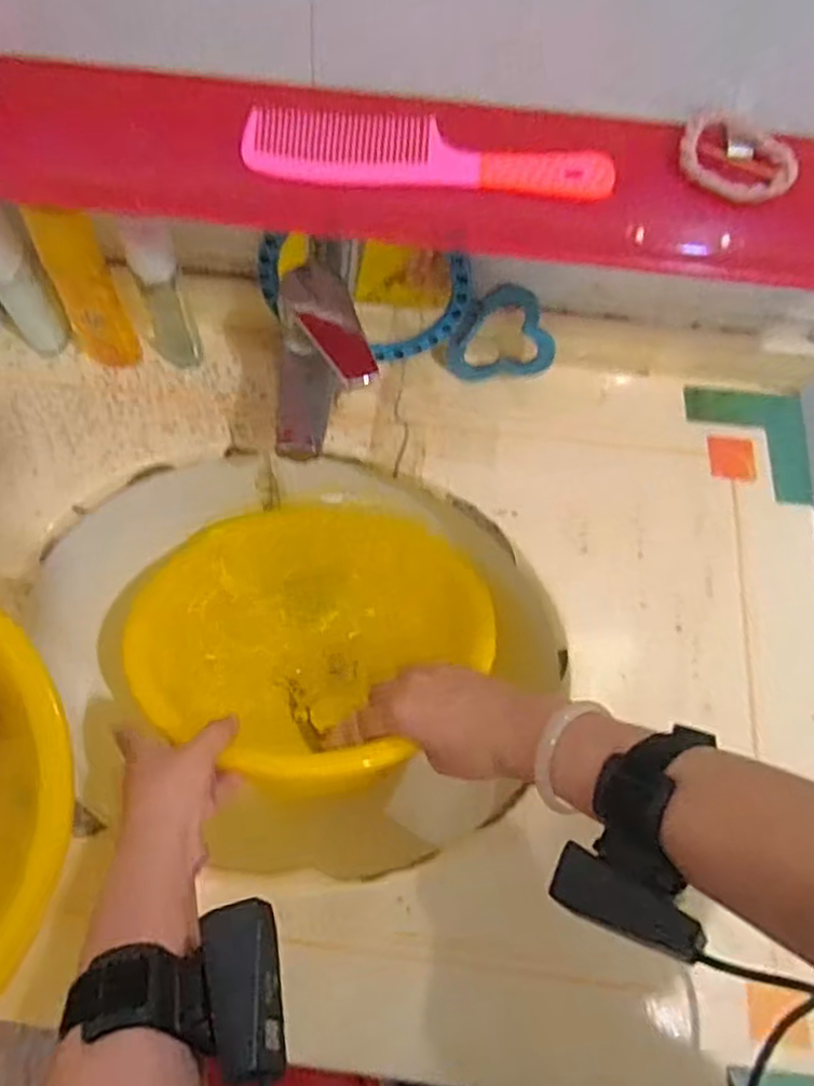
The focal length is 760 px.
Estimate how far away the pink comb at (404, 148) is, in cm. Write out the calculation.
Opposite edges: (239, 143), (613, 165)
True span ≈ 20.7 cm
Span in pixels = √((613 - 239)² + (165 - 143)²) = 375 px
Depth = focal length × true span / span in pixels = 760 × 20.7 / 375 = 42.0 cm
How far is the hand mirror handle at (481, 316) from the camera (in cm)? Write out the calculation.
Opposite edges: (441, 352), (556, 352)
True span ≈ 9.0 cm
Span in pixels = 556 - 441 = 115 px
Depth = focal length × true span / span in pixels = 760 × 9.0 / 115 = 59.5 cm
